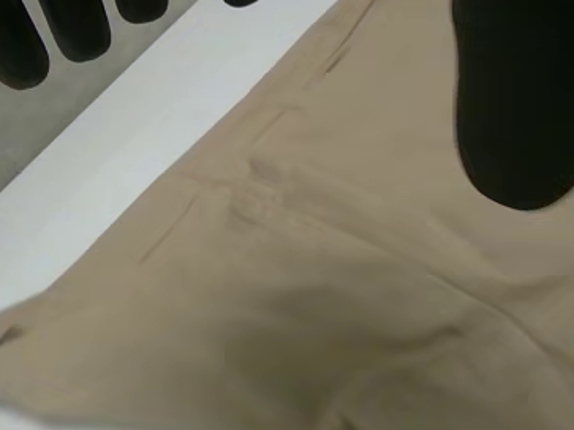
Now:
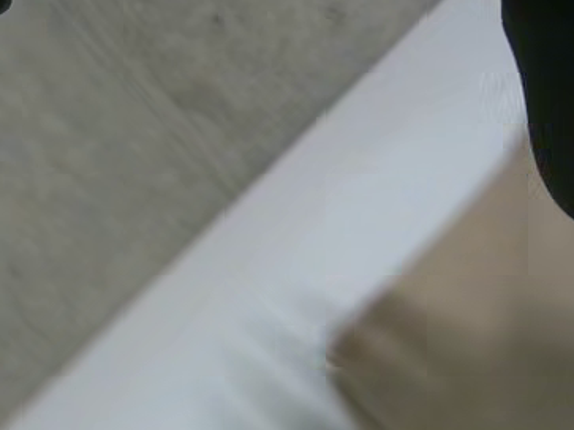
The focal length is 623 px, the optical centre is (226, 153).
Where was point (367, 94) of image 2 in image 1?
[108, 105]
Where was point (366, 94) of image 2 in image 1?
[107, 105]
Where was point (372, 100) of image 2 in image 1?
[110, 112]
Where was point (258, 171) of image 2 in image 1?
[5, 179]
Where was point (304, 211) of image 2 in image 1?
[39, 222]
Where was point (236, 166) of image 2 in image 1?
out of view
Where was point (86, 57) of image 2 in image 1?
out of view
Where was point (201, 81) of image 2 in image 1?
out of view
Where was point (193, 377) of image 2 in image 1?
out of view
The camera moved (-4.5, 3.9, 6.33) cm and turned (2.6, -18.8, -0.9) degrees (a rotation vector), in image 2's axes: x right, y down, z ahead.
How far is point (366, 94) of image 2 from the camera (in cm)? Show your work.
Match in image 1: (107, 105)
Lens distortion: small
With the camera's turn undone = (107, 105) rotated by (-2.6, 18.8, 0.9) degrees = (314, 134)
Shift in x = 314 - 366 = -52 px
Pixels from centre = 314 - 226 = 88 px
Depth = (focal length × move right - pixels from centre × move ahead) / shift = (623 × (-4.5) - 88 × 6.33) / (-52) = (-2803.5 - 557.04) / (-52) = -3360.54 / (-52) = 64.6 cm
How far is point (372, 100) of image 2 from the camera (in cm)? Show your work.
Match in image 1: (110, 112)
Lens distortion: small
With the camera's turn undone = (110, 112) rotated by (-2.6, 18.8, 0.9) degrees = (317, 141)
Shift in x = 317 - 372 = -55 px
Pixels from centre = 317 - 226 = 91 px
Depth = (focal length × move right - pixels from centre × move ahead) / shift = (623 × (-4.5) - 91 × 6.33) / (-55) = (-2803.5 - 576.03) / (-55) = -3379.53 / (-55) = 61.4 cm
